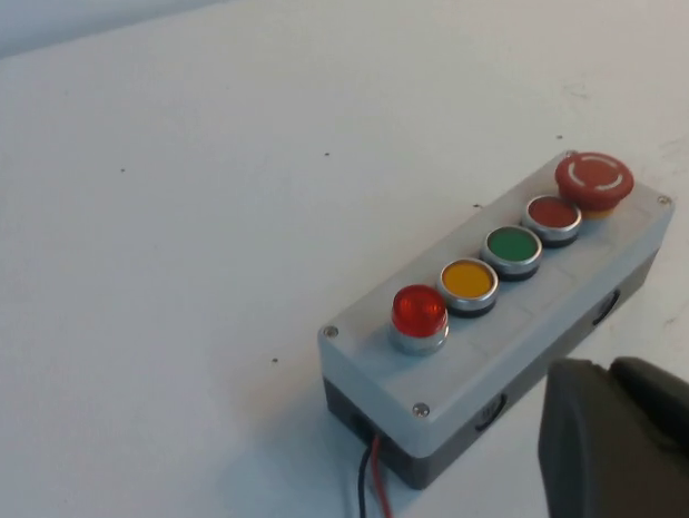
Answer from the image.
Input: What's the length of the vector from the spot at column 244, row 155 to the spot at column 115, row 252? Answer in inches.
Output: About 5.1 inches.
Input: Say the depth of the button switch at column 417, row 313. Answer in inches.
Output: Roughly 11.8 inches from the viewpoint.
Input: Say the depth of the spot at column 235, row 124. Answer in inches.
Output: It's about 22.6 inches away.
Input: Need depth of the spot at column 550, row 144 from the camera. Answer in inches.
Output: Maybe 20.0 inches.
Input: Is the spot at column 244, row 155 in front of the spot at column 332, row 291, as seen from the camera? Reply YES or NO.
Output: NO.
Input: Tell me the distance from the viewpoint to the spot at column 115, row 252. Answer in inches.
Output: Around 19.0 inches.
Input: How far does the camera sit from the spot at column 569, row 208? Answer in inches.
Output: Its depth is about 13.7 inches.
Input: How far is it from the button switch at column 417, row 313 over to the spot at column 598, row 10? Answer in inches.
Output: They're about 18.1 inches apart.
